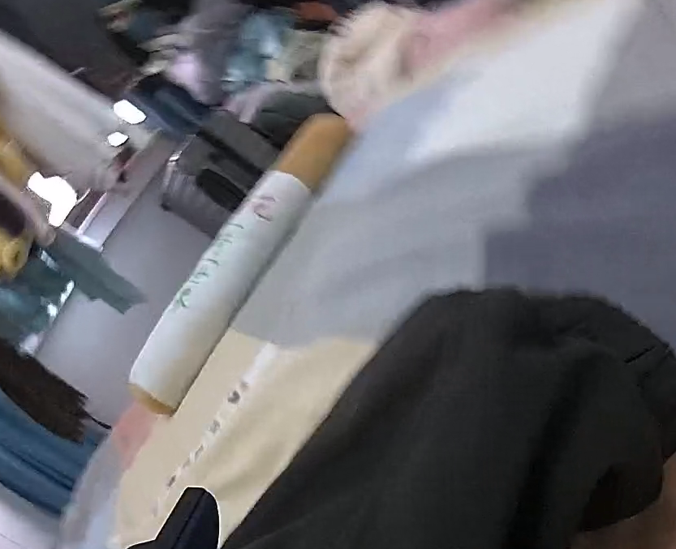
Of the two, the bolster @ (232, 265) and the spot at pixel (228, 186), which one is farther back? the spot at pixel (228, 186)
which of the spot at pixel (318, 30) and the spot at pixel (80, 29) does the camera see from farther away the spot at pixel (318, 30)
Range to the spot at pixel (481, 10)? 112.0 centimetres
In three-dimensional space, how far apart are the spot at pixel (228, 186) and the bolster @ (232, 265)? 103.8 centimetres
